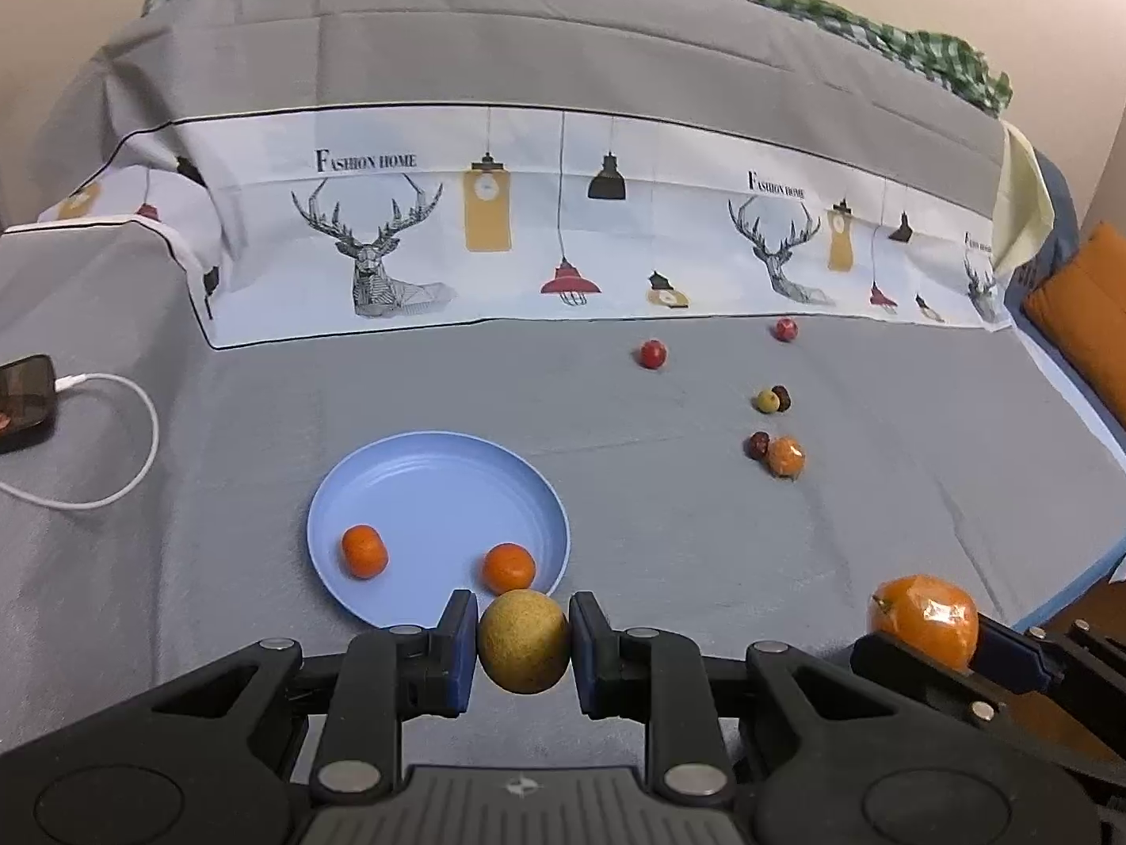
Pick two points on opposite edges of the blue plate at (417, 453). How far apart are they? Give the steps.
Physical span ≈ 19.7 cm
Edges: (310, 558), (555, 492)
Apparent span = √((555 − 310)² + (558 − 492)²) = 254 px
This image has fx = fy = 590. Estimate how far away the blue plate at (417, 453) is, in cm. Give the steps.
Depth = focal length × physical span / apparent span = 590 × 19.7 / 254 = 45.8 cm
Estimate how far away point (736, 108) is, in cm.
70.3
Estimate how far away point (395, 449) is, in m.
0.483
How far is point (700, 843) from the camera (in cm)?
4.9
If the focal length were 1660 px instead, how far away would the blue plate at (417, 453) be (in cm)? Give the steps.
Depth = focal length × physical span / apparent span = 1660 × 19.7 / 254 = 128.7 cm
